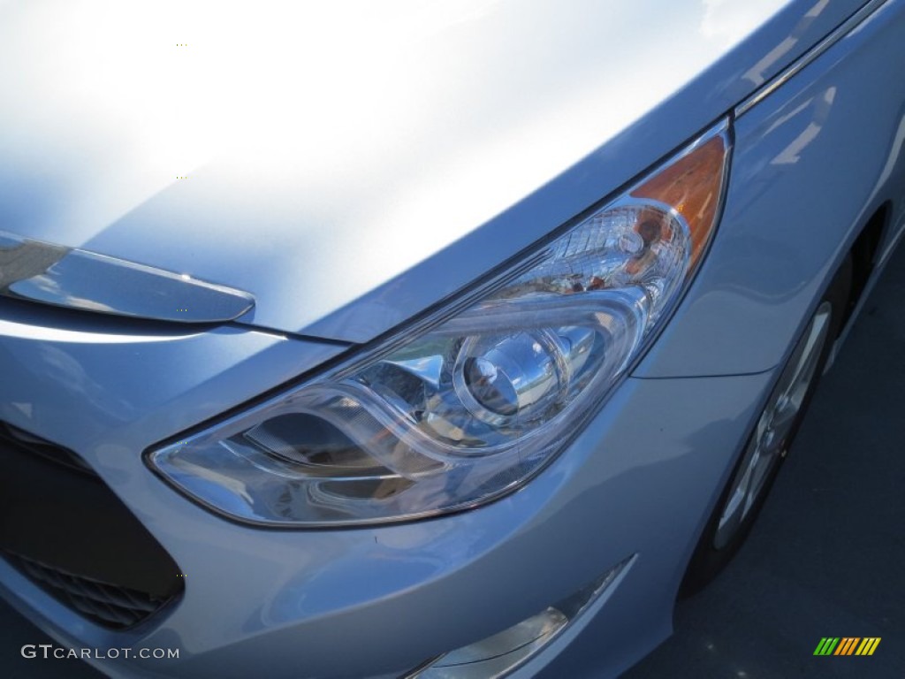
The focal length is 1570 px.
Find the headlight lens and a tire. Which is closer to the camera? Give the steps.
Headlight lens: pixel (469, 376), depth: about 174.1 cm
Tire: pixel (768, 438), depth: about 224.3 cm
Depths: 174.1 < 224.3
Closer: headlight lens
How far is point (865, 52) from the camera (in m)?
1.980
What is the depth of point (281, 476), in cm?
172.0
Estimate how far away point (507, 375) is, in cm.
174.1
